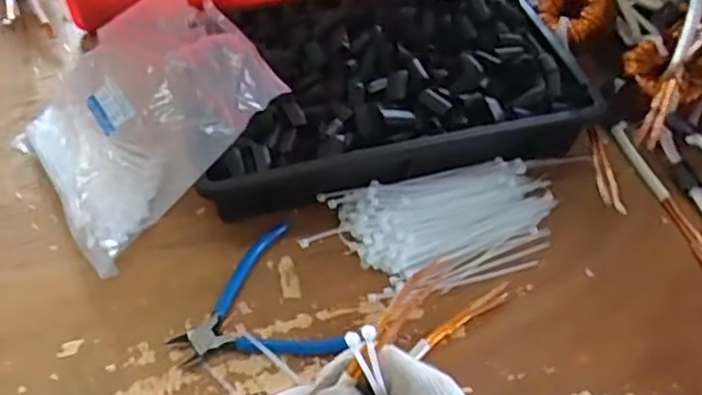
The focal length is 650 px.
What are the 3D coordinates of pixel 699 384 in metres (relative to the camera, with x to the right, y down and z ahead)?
(0.256, 0.139, 0.499)

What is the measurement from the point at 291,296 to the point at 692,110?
1.389 ft

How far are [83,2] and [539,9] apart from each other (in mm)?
491

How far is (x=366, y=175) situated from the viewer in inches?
22.72

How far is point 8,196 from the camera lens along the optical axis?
23.13 inches

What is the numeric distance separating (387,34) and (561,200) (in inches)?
9.13

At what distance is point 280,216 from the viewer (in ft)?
1.89

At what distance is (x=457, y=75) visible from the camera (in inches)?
24.41

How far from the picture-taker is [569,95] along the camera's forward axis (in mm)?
605

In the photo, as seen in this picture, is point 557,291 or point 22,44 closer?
point 557,291

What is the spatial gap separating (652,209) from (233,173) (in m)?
0.37

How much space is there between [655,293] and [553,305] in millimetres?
85

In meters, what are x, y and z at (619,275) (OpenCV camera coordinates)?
(0.222, 0.065, 0.559)

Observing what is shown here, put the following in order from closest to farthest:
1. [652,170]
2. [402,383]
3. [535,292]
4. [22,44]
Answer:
[402,383], [535,292], [652,170], [22,44]

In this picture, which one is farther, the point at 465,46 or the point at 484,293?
the point at 465,46

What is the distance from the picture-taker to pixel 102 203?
1.771 ft

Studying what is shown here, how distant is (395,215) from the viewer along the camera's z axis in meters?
0.56

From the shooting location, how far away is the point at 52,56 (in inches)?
28.25

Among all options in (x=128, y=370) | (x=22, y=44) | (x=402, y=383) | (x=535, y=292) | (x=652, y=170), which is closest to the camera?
(x=402, y=383)

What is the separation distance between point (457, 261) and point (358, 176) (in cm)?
11.2

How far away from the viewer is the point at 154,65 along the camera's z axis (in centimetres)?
54.1

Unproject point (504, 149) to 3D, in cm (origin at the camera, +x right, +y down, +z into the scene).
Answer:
(13.8, -4.3, 60.4)

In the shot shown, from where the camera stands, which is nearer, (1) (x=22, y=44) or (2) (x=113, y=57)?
(2) (x=113, y=57)
